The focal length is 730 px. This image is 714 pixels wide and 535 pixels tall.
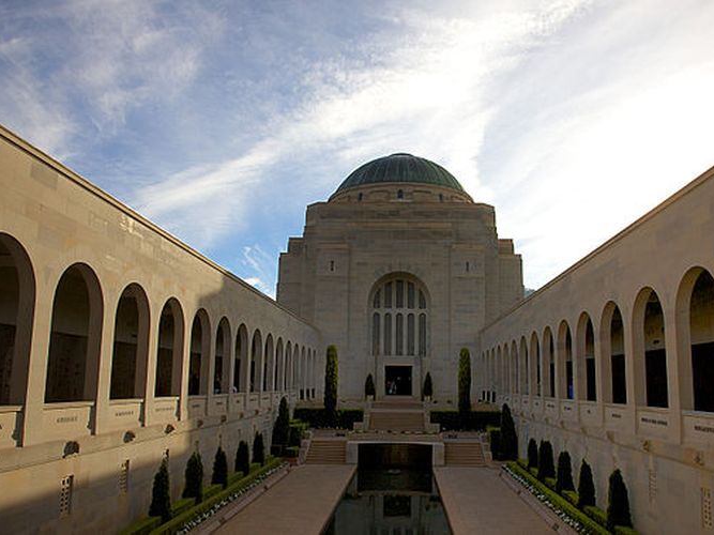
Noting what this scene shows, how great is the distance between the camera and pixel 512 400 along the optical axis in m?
31.4

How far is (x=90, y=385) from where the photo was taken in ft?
44.4

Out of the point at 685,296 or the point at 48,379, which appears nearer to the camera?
the point at 685,296

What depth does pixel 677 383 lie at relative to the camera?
43.3 feet

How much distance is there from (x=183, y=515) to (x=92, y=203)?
24.2ft

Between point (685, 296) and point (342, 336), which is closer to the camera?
point (685, 296)

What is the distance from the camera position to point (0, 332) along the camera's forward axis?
16.7m

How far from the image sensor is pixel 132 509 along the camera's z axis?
1491cm

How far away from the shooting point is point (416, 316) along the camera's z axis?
46367 mm

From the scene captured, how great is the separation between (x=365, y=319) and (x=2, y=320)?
30.1 m

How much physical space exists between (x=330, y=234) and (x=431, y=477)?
23.4 metres

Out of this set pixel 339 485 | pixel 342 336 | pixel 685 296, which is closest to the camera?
pixel 685 296

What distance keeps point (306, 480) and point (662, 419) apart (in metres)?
13.8

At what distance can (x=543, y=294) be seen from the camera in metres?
24.8

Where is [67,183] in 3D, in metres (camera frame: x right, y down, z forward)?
(-4.85, -1.41, 12.33)

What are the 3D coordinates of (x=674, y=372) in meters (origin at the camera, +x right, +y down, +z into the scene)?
(5.81, 1.93, 13.30)

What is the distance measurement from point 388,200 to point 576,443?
33891 millimetres

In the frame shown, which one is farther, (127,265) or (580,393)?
(580,393)

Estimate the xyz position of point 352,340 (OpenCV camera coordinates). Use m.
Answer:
(-0.26, 4.52, 45.13)

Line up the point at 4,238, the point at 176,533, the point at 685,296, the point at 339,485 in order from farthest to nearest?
the point at 339,485
the point at 176,533
the point at 685,296
the point at 4,238

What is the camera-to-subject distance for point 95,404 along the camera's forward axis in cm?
1348

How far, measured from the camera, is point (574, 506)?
1779 cm

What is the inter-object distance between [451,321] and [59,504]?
3473 centimetres
